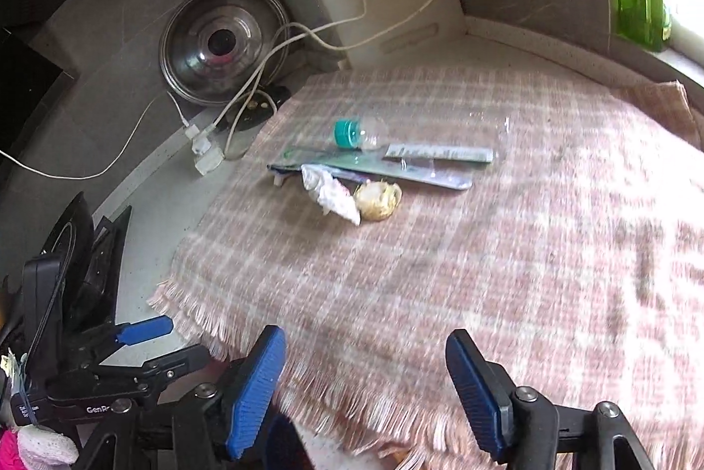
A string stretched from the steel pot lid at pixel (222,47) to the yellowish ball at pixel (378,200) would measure five hundred forty-eight millimetres.
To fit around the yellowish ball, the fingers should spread forty-three millimetres.
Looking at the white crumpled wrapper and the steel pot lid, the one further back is the steel pot lid.
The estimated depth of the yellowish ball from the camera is two hundred eighty-three millimetres.
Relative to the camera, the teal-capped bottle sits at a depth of three hundred thirty millimetres.
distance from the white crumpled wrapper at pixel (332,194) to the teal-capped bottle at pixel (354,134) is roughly ninety-nine millimetres
